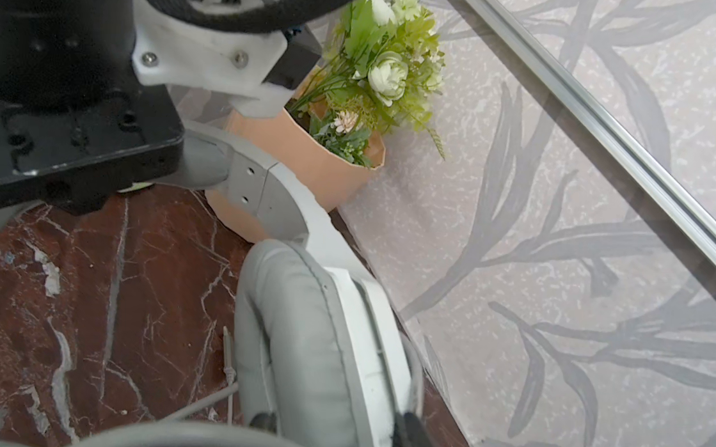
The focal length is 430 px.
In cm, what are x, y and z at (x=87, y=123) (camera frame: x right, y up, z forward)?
(-9.0, 3.1, 13.6)

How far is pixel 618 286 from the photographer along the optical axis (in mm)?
574

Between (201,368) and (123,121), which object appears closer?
(123,121)

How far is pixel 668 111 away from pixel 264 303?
22.90 inches

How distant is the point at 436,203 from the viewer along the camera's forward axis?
714mm

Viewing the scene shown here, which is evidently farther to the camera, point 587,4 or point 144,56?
point 587,4

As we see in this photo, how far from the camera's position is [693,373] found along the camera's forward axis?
1.755 ft

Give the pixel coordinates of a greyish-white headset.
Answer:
(310, 349)

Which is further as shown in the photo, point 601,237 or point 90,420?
point 601,237

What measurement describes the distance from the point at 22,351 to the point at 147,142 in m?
0.290

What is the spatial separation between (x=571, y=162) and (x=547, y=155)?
0.103 ft

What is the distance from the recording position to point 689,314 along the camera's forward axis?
0.535 meters

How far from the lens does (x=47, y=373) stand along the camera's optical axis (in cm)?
33.1

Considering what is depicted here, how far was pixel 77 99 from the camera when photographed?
0.136 metres

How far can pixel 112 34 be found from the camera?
0.129 m

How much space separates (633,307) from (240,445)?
60.4 cm

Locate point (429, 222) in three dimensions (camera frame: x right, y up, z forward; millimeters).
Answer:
(113, 4, 722)

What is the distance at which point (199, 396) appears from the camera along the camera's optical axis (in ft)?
1.333
